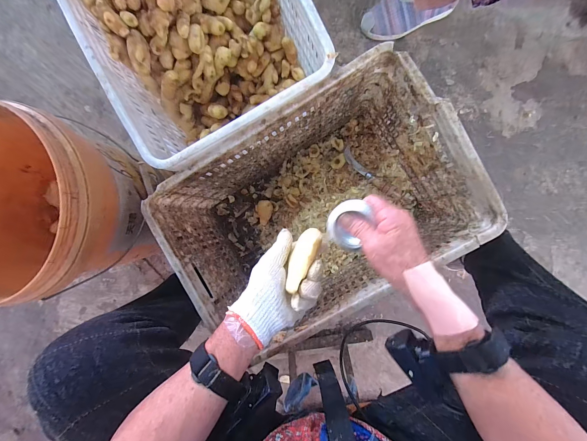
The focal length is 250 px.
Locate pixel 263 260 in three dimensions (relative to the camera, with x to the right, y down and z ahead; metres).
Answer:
(-0.038, 0.051, 0.324)

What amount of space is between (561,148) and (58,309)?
147.4 cm

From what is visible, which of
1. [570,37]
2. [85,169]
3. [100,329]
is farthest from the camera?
[570,37]

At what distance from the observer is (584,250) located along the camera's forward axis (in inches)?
25.54

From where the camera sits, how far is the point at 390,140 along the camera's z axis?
583 millimetres

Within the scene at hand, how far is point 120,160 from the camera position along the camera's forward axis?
0.495 meters

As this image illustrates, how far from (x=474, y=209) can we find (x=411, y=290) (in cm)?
28.0

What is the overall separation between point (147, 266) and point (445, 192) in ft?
2.603

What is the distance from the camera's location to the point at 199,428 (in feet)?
0.847

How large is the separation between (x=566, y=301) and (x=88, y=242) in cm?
67.5

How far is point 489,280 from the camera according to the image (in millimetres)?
435

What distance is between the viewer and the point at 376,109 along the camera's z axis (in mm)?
563

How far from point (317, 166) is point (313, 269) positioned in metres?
0.386

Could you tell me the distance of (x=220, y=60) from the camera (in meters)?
0.510

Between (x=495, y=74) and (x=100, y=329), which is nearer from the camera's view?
(x=100, y=329)

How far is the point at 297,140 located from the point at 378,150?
22.1cm

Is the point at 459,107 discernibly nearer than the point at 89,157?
No

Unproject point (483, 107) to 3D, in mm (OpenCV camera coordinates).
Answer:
(491, -290, 644)

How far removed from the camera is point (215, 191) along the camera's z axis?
0.588m

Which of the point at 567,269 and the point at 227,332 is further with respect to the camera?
the point at 567,269

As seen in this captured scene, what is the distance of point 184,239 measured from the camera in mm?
494

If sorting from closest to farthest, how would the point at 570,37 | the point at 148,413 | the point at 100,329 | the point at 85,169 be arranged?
the point at 148,413 → the point at 100,329 → the point at 85,169 → the point at 570,37

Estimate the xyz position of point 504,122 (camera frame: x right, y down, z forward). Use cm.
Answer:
(54.3, -25.2, 64.1)
